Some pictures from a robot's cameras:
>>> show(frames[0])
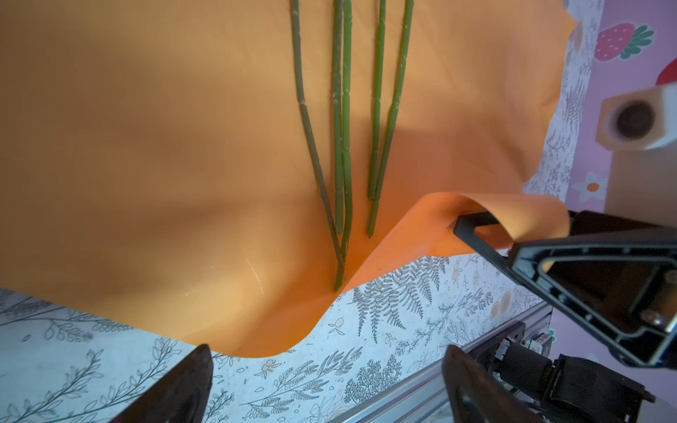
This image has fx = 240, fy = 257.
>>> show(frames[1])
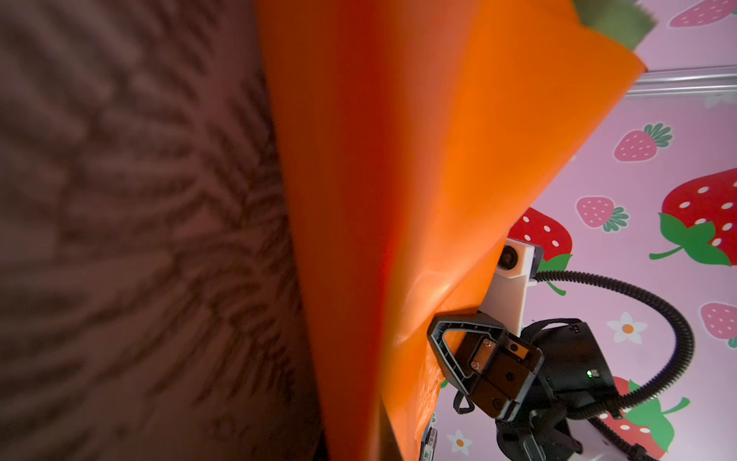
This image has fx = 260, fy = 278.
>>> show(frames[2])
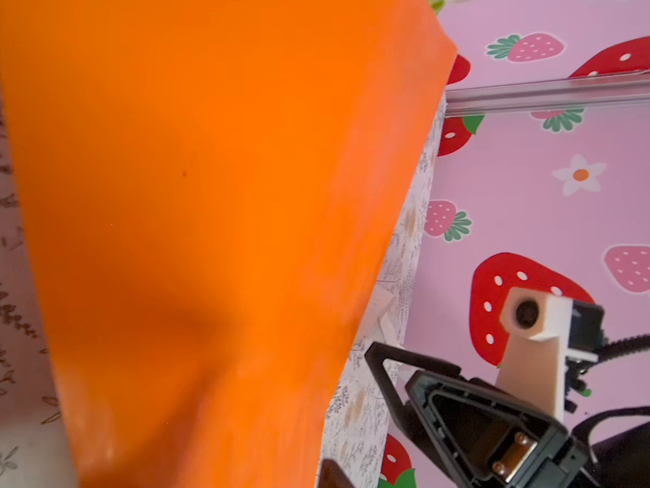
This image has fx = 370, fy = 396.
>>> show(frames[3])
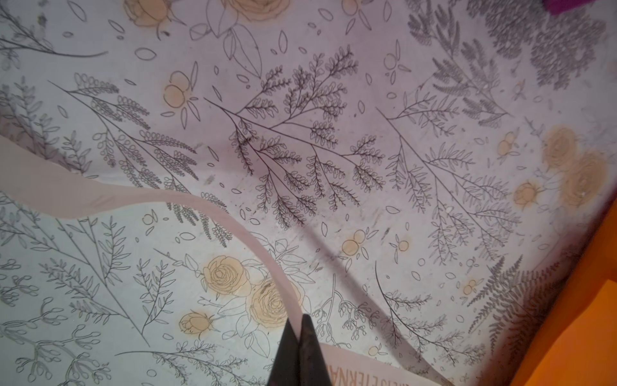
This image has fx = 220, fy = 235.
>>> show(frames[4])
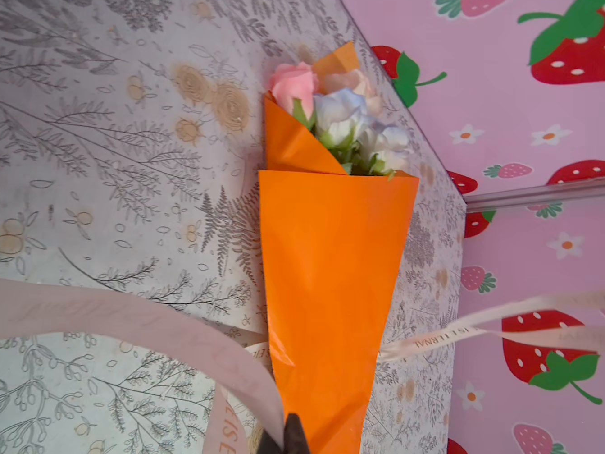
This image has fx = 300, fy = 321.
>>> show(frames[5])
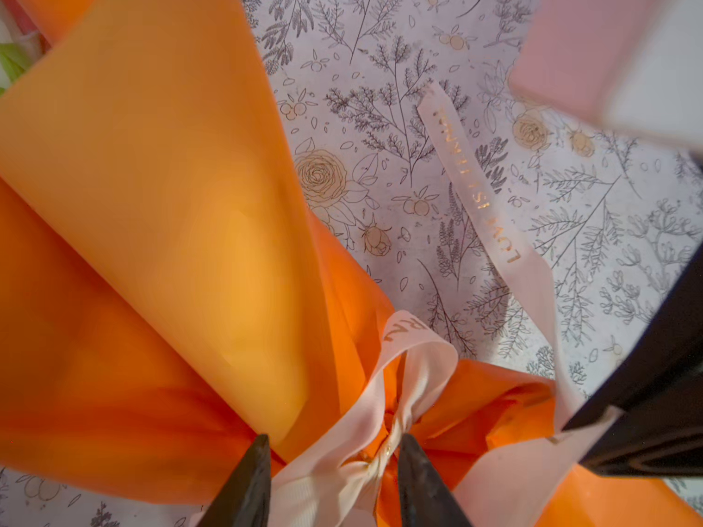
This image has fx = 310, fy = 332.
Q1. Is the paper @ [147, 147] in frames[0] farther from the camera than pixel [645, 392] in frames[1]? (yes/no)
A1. no

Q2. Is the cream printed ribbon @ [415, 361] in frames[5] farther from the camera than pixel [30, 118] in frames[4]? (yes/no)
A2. no

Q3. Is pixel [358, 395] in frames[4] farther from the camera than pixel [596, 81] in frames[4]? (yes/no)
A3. no

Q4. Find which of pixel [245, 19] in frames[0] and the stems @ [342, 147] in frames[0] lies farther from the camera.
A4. the stems @ [342, 147] in frames[0]

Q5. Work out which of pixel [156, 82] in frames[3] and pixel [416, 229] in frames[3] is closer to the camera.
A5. pixel [156, 82] in frames[3]

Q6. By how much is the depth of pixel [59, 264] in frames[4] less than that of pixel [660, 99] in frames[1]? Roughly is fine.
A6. 36 centimetres

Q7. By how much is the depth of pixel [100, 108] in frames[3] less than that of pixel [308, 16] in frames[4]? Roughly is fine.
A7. 28 centimetres

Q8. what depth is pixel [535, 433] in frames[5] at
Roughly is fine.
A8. 12 centimetres

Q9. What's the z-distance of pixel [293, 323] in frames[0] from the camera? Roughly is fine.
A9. 18 centimetres

